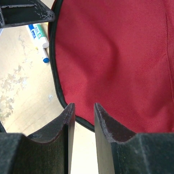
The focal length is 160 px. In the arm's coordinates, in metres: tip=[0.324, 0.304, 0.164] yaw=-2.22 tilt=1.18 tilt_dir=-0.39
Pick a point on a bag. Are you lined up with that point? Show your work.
Bag: at (117, 58)
Going straight down, the gripper lands at: (119, 111)
Offset right in the picture ≈ 0.002 m
Offset up in the picture ≈ 0.082 m
Picture right, in the arm's axes = (cos(yaw), sin(yaw)) = (cos(-2.22), sin(-2.22)) = (-0.605, -0.797)
Picture up, in the arm's axes = (-sin(yaw), cos(yaw)) = (0.797, -0.605)
Move = offset right × picture right + offset up × picture up = 0.002 × (-0.605, -0.797) + 0.082 × (0.797, -0.605) = (0.064, -0.051) m
New position = tip + move = (0.324, 0.304) + (0.064, -0.051) = (0.388, 0.253) m
Distance to move = √(0.064² + (-0.051)²) = 0.082 m
Lined up (within 0.02 m)? 0.082 ≥ 0.02, so no
